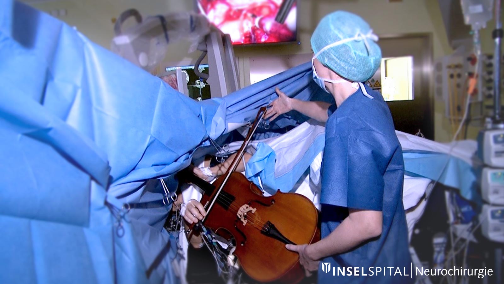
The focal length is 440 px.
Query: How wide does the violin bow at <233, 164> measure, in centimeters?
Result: 2.5
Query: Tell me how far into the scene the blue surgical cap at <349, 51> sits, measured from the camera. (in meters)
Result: 1.399
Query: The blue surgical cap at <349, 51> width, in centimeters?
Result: 24.1
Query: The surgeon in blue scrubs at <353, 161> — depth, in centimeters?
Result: 141.1
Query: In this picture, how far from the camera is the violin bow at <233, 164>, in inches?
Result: 74.4
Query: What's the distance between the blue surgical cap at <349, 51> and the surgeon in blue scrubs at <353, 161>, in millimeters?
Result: 347
